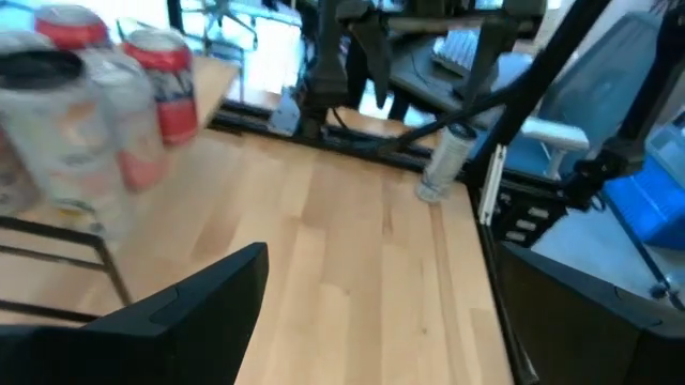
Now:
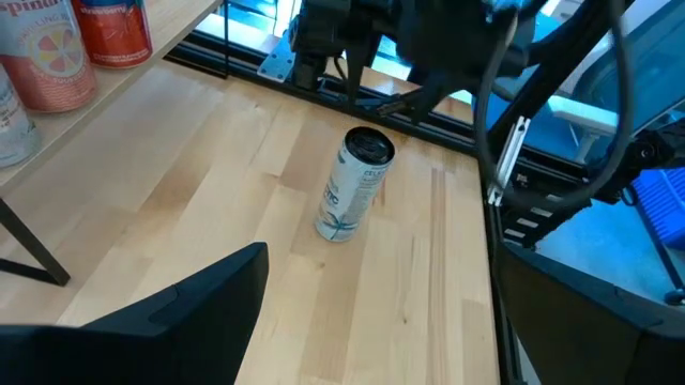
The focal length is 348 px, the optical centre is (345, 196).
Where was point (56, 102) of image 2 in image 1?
[146, 182]
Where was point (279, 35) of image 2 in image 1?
[278, 92]
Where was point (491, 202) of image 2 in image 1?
[483, 222]
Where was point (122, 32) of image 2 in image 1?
[183, 117]
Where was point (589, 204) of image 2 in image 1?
[566, 214]
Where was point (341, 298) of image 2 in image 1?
[370, 318]
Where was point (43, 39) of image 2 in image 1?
[140, 137]
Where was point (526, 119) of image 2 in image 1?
[503, 146]
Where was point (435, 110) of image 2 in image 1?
[424, 146]
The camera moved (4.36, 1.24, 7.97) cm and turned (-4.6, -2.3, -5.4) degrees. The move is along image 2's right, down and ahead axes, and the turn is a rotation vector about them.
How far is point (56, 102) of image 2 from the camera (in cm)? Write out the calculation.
Match in image 1: (146, 182)
Lens distortion: small
Corrected for the turn = (146, 182) rotated by (4.6, 2.3, 5.4) degrees = (166, 137)
Disparity in x = 166 - 56 = 110 px
Pixels from centre = 166 - 345 = -179 px
Depth = (focal length * move right - pixels from centre * move ahead) / disparity = (348 * 4.36 - (-179) * 7.97) / 110 = (1517.28 - (-1426.63)) / 110 = 2943.91 / 110 = 26.8 cm
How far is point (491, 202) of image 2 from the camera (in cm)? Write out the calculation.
Match in image 1: (483, 222)
Lens distortion: small
Corrected for the turn = (483, 222) rotated by (4.6, 2.3, 5.4) degrees = (497, 208)
Disparity in x = 497 - 491 = 6 px, too small to triangulate
Depth by eye ≈ 58.6 cm
